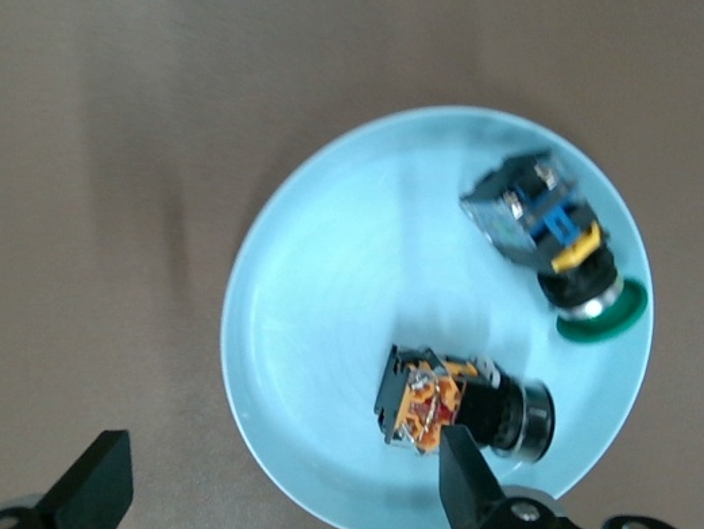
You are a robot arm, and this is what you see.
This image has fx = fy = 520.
Prompt: Would shifting the gripper slightly rightward, as seen by the camera, bring it nearer to the orange switch near 461,405?
Response: Yes.

Prompt: If you scatter-plot the objects' pixel coordinates on matplotlib's default y-up axes without inverting them, which of the green cap near 604,316 or the orange switch near 461,405 is plotted higher?
Response: The orange switch.

Prompt: If a tape measure were stretched from the orange switch near 461,405 to the green cap near 604,316, which way would it unroll in the image, right or left?
Response: Right.

